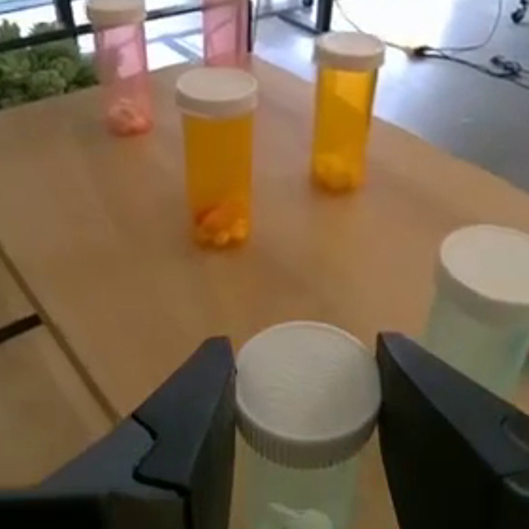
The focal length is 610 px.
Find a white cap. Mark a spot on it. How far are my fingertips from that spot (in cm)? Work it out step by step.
Where the fingertips would meet: pixel (307, 360), depth ≈ 10.9 cm
White cap: pixel (305, 366), depth ≈ 10.2 cm
Ahead = object depth - fingertip depth = 10.2 - 10.9 = -0.7 cm
Right of the fingertips ≈ -0.1 cm
Down from the fingertips ≈ 0.0 cm
Distance = √(ahead² + right² + down²) = √((-0.7)² + (-0.1)² + 0.0²) = 0.7 cm
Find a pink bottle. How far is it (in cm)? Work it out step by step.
Location: (117, 8)
Opposite edges: (94, 65), (145, 62)
Size in the image = √((145 - 94)² + (65 - 62)²) = 51 px
Real size ≈ 2.3 cm
Depth = focal length × real size / size in the image = 610 × 2.3 / 51 = 27.5 cm
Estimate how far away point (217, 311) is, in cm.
20.2
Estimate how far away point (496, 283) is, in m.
0.123
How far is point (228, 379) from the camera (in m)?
0.088
